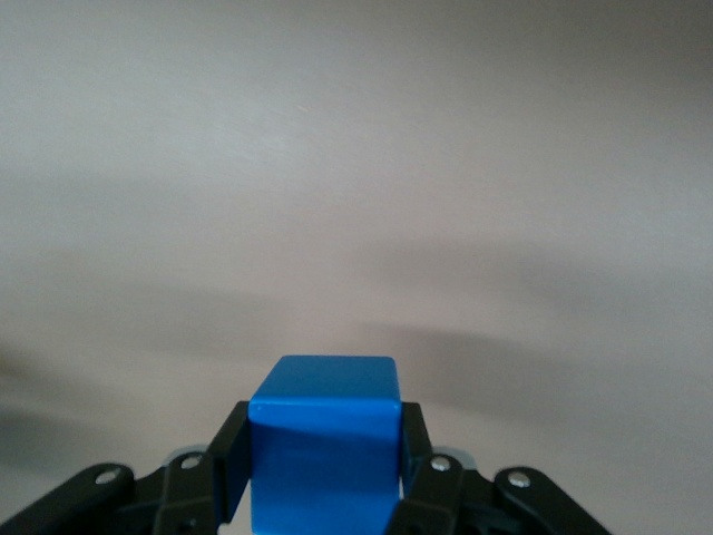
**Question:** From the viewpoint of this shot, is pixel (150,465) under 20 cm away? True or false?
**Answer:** false

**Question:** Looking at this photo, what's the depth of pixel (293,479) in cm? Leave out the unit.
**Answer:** 13.9

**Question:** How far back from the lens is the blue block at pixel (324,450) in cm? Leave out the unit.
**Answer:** 13.8

